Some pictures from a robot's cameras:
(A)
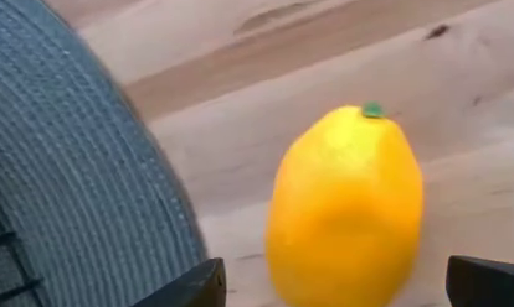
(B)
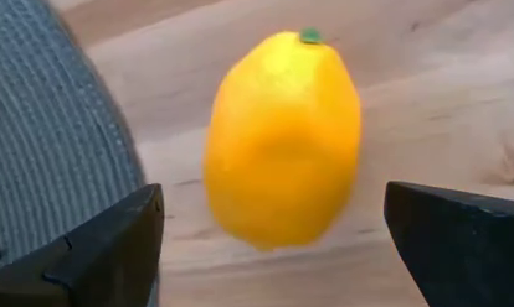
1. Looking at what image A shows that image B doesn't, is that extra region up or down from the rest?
Up
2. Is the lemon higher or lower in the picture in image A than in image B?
Lower
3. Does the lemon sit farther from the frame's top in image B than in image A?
No
